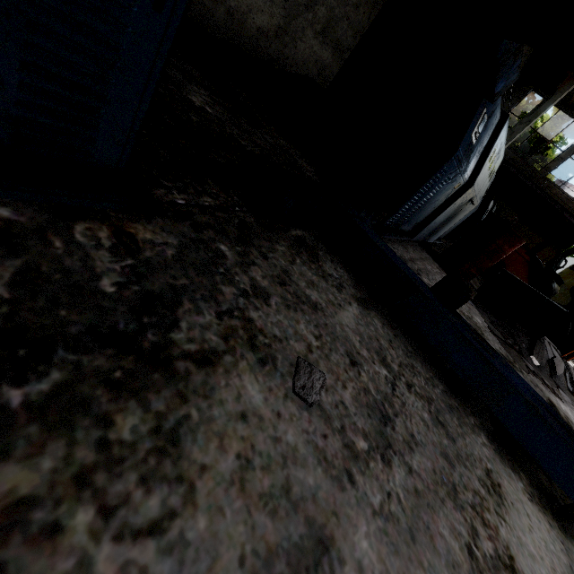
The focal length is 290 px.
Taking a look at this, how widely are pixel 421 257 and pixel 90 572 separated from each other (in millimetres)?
4210

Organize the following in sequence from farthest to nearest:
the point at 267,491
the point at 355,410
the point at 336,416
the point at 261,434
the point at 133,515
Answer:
the point at 355,410, the point at 336,416, the point at 261,434, the point at 267,491, the point at 133,515

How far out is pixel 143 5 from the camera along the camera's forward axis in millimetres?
664

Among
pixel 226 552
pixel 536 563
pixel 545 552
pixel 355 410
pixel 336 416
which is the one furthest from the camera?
pixel 545 552

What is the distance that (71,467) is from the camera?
48 cm

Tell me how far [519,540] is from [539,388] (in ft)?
9.19

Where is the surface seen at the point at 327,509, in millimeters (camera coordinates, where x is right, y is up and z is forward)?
(102, -557, 717)

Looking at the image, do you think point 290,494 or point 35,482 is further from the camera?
point 290,494

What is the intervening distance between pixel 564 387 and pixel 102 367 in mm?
6075

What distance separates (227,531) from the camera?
559mm

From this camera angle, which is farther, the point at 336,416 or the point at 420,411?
the point at 420,411

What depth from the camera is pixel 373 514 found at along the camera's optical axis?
0.79 meters

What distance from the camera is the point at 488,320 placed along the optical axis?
4.00m

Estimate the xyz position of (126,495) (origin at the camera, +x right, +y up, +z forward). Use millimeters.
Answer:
(-282, -365, 502)

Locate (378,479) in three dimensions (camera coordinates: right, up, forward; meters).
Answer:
(0.28, -0.59, 0.89)

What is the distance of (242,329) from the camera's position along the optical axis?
0.94m

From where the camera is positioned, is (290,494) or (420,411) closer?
(290,494)

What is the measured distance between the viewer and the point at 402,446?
1.06 meters

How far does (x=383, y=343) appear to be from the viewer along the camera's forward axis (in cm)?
152

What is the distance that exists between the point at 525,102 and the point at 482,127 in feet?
103

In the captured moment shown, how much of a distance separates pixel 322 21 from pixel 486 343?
27.8ft

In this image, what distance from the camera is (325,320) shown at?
1.30 m

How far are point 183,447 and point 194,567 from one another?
193 mm
